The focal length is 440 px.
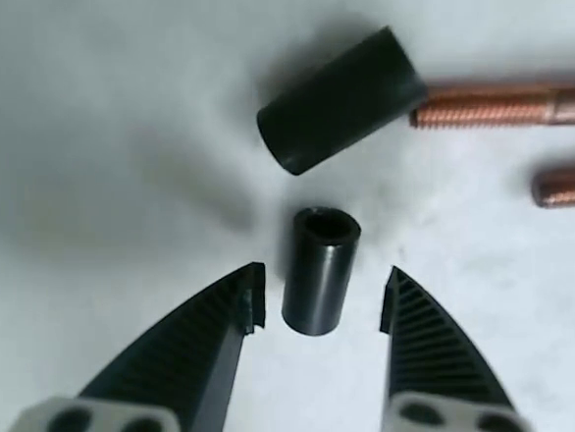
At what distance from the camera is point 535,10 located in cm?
9.5

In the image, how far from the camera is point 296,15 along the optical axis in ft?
0.324

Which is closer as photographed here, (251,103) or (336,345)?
(251,103)

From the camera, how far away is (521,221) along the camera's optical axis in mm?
123

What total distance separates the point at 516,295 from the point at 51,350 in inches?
6.41

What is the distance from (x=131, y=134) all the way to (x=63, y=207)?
0.034m

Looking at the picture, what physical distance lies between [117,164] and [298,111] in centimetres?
5.5

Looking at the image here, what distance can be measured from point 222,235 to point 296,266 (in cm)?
2.6

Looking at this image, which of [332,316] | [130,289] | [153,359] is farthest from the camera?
[130,289]

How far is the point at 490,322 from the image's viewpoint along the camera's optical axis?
143 millimetres

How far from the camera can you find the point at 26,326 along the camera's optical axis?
6.27 inches

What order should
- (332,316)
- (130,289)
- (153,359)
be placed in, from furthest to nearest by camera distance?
(130,289) → (332,316) → (153,359)

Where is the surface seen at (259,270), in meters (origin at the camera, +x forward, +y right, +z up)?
(0.123, -0.008, -0.015)

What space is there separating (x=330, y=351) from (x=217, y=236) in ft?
0.196

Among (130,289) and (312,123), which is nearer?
(312,123)

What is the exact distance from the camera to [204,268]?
5.50 inches

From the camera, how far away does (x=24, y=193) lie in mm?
128

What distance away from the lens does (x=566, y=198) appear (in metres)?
0.109

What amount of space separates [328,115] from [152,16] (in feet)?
0.152

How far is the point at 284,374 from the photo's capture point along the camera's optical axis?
0.539 ft

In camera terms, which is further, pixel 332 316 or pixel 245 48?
pixel 332 316

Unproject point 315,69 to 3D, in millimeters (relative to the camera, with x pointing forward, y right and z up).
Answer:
(105, 7, 35)

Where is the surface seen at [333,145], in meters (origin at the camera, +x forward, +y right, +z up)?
(0.098, 0.010, 0.016)
